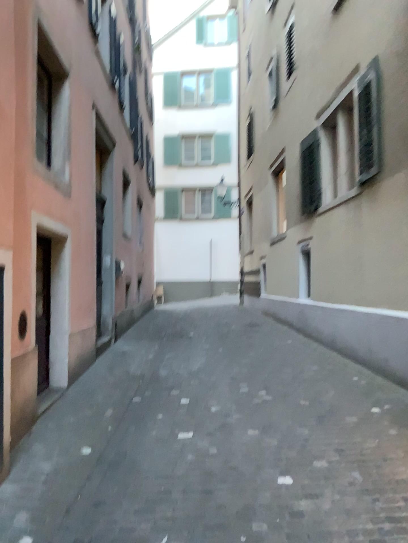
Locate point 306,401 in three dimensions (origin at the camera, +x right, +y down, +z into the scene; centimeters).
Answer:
(99, 131, 436)

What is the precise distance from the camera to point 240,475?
9.59ft

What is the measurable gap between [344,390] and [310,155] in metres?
2.63

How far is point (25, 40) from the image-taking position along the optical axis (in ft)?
10.7

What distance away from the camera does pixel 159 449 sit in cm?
335

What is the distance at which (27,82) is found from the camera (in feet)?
10.8

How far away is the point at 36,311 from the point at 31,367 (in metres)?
0.58

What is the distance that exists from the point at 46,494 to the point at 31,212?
2.05 meters

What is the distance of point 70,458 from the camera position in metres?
3.19

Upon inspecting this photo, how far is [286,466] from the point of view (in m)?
3.03

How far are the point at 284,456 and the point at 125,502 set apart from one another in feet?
3.86

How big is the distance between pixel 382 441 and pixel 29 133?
3522 mm

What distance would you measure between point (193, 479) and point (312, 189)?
2.14 m

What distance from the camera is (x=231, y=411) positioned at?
414 centimetres

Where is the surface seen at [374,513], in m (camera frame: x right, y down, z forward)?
(0.94, 1.37, 2.49)

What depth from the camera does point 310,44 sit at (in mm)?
2996

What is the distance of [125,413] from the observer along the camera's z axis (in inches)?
164

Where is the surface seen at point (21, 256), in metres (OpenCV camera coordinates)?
(-1.27, -0.06, 3.16)
